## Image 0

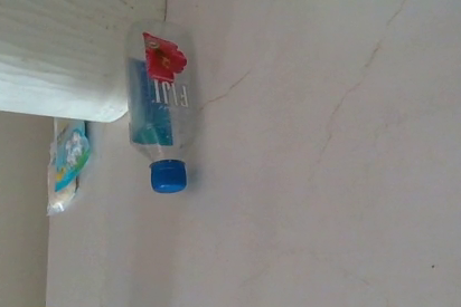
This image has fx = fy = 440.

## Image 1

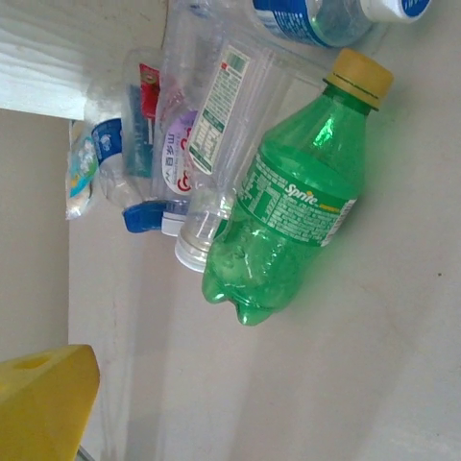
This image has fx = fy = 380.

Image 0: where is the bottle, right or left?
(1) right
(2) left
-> 2
